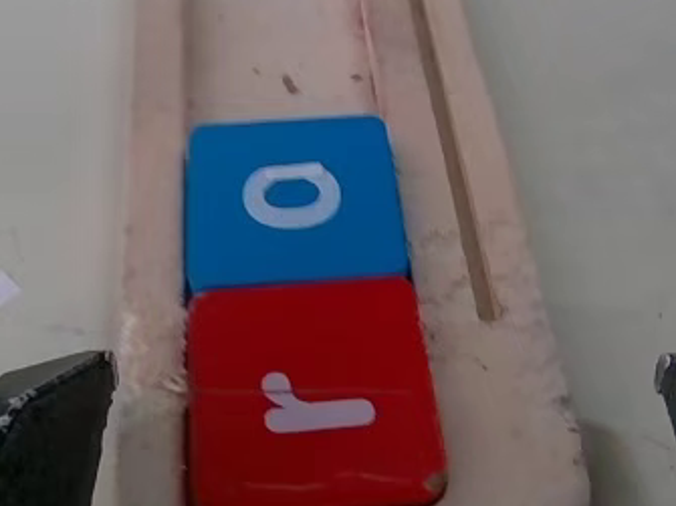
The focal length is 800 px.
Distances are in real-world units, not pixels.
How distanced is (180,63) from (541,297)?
68mm

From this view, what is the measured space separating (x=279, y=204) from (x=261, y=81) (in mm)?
29

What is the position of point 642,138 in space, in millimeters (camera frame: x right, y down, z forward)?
(48, -18, 129)

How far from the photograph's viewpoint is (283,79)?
130mm

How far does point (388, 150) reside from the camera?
0.116 m

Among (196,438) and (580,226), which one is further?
(580,226)

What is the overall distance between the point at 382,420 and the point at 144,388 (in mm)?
29

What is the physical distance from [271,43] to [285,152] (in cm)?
2.8

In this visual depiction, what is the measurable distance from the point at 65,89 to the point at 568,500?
3.95 inches

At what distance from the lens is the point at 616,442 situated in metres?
0.102

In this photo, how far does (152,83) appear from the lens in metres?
0.125

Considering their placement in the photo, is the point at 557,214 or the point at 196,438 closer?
the point at 196,438

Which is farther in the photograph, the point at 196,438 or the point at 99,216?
the point at 99,216

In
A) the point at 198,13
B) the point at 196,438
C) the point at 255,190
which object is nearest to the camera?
the point at 196,438

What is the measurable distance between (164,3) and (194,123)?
28mm

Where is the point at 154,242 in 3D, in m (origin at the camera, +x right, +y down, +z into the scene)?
(-0.025, -0.001, 0.107)

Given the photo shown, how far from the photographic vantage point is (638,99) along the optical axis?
0.133m

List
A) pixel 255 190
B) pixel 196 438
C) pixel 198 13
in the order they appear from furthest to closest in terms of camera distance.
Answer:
pixel 198 13 > pixel 255 190 > pixel 196 438

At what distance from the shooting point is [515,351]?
0.334 feet

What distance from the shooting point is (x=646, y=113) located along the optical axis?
0.132 metres

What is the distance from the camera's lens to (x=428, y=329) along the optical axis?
0.336 ft

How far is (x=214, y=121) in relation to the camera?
123 mm

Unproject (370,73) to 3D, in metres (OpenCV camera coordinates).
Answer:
(0.005, -0.029, 0.132)
